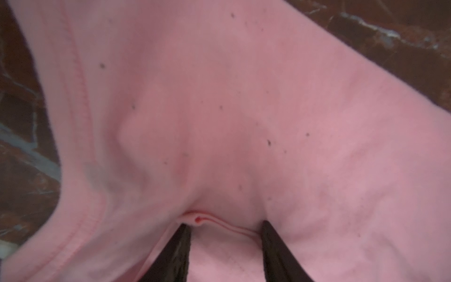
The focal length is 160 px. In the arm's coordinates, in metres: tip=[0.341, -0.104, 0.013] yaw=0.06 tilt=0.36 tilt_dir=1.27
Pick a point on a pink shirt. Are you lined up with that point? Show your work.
Pink shirt: pixel (223, 119)
Spot straight below the gripper: (223, 231)
Error right in the picture ≈ 0.000 m
Error up in the picture ≈ 0.061 m
Picture right, in the arm's axes = (cos(yaw), sin(yaw)) = (cos(0.06), sin(0.06)) = (0.998, 0.060)
Picture up, in the arm's axes = (-sin(yaw), cos(yaw)) = (-0.060, 0.998)
Move = error right * picture right + error up * picture up = 0.000 * (0.998, 0.060) + 0.061 * (-0.060, 0.998) = (-0.004, 0.061) m
Target = tip + move = (0.341, -0.104) + (-0.004, 0.061) = (0.337, -0.043) m
Distance to move = sqrt((-0.004)^2 + 0.061^2) = 0.061 m
Lined up (within 0.02 m)? 0.061 >= 0.02, so no
